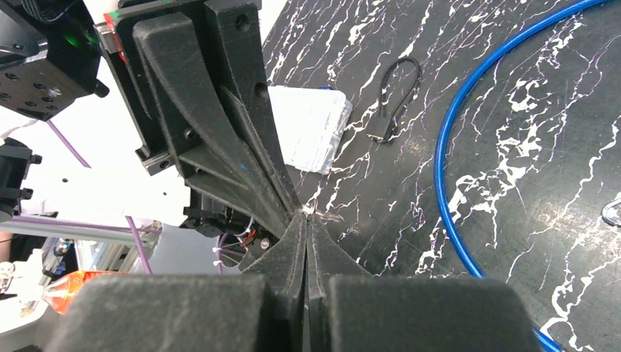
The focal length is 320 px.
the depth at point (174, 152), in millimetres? Close to 178 mm.
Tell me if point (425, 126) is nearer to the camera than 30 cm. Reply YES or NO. NO
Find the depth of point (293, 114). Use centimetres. 55.9 cm from the camera.
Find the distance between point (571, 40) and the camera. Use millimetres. 360 mm or so.
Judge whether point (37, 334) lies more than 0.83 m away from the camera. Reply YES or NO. YES
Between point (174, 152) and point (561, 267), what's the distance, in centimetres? Straight line: 36.7 cm.
